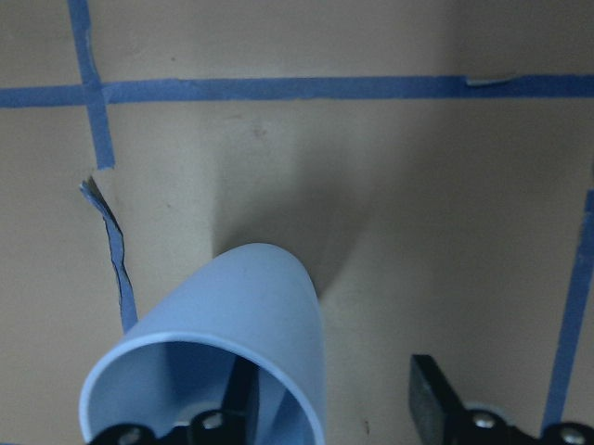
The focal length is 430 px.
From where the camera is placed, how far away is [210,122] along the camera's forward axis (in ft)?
0.68

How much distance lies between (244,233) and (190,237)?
0.097 ft

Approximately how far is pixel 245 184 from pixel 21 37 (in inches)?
4.96

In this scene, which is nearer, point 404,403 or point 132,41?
point 132,41

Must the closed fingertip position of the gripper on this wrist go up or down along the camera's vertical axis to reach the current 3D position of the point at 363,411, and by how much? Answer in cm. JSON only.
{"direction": "down", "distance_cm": 5.4}

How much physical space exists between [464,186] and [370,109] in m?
0.06

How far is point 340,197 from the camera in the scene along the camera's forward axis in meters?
0.21

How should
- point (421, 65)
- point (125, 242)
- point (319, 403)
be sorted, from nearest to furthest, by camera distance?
1. point (319, 403)
2. point (421, 65)
3. point (125, 242)

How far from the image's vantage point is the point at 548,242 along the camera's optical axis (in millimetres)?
207

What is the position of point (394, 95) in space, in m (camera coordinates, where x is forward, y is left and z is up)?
(0.192, -0.042, 0.057)

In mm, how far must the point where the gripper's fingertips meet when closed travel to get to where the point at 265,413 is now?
47

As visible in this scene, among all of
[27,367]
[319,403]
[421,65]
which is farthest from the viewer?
[27,367]

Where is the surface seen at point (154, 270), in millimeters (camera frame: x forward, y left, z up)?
(238, 81, -27)

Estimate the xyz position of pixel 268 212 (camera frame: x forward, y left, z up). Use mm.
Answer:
(218, 16, 5)

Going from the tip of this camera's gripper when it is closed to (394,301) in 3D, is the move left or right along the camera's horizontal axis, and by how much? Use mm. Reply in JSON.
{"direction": "right", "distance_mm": 38}

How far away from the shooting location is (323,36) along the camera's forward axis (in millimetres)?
188

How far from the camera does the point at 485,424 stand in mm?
107

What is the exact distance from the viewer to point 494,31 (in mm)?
179

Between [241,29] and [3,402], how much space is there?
0.29 meters

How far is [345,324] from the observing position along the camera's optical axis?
0.772 feet

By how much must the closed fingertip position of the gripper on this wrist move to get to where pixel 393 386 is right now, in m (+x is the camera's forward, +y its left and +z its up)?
(0.085, -0.041, -0.036)

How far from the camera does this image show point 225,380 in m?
0.21

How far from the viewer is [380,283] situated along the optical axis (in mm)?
224

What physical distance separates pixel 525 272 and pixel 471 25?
0.12 metres

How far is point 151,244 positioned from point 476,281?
0.563 feet

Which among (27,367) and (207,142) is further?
(27,367)
